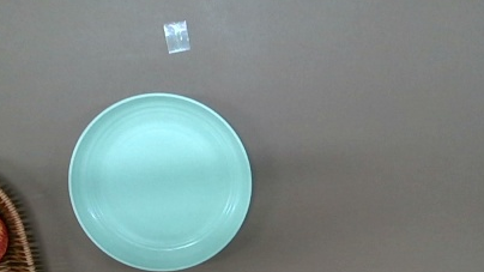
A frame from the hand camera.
**need width of the mint-green plate at (161, 182)**
From the image, the width of the mint-green plate at (161, 182) is estimated at 0.197 meters.

**Please tell me the depth of the mint-green plate at (161, 182) as seen from the camera.**
Relative to the camera, the mint-green plate at (161, 182) sits at a depth of 0.523 meters.

